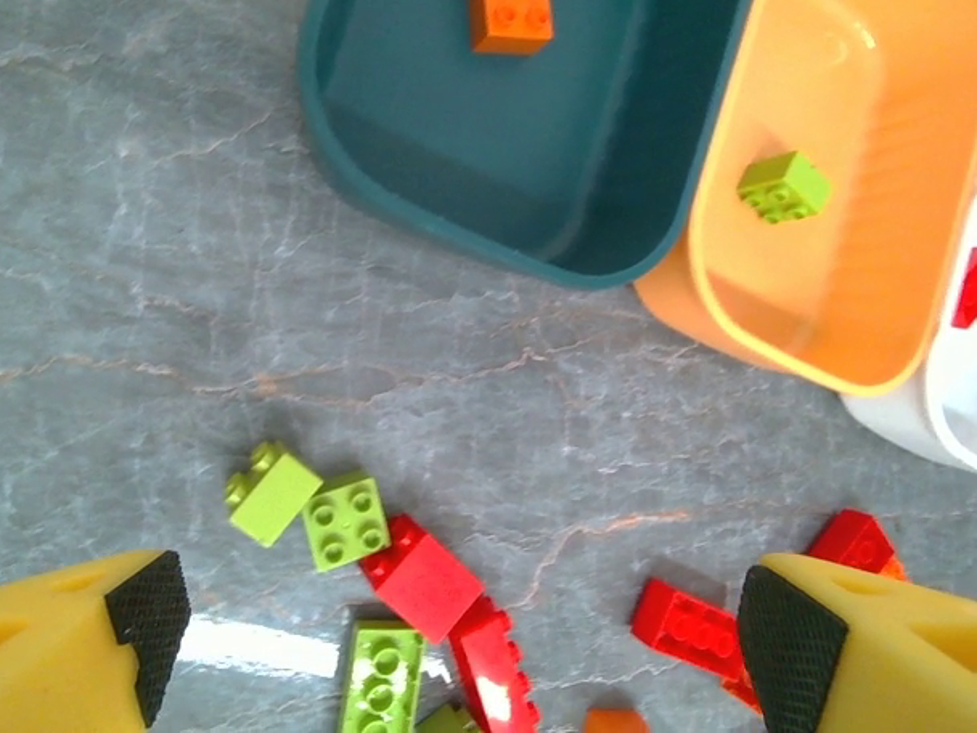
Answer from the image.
Operator: In a left-to-right mirrored copy of this picture, which half holds the part of the orange tub seen at (854, 74): right or left?
Robot: left
Operator: Sweeping a ruler's edge top-to-bottom across the picture, which object does it meet first, the orange brick seen at (511, 2) or the lime brick seen at (264, 499)?
Robot: the orange brick
Operator: Which way should the gripper drift, right or left, to bump into the lime brick seen at (264, 499)?
Robot: left
Operator: Is a left pan the correct fix for the orange tub seen at (854, 74) being off-centre?
Robot: no
